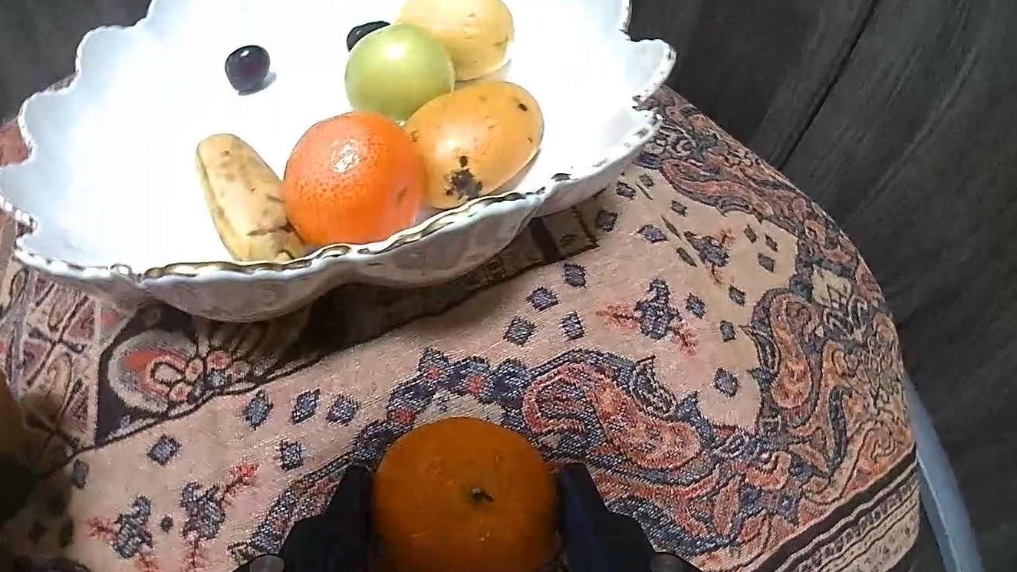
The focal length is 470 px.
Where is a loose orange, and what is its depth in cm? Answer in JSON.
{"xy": [465, 507], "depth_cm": 9.6}
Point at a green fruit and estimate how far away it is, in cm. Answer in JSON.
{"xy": [400, 67], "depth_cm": 16.4}
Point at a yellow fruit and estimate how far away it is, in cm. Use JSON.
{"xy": [459, 23], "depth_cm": 17.7}
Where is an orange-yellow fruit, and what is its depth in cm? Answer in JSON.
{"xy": [478, 142], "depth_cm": 14.5}
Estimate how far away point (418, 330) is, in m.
0.16
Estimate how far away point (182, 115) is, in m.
0.20
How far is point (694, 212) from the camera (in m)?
0.19
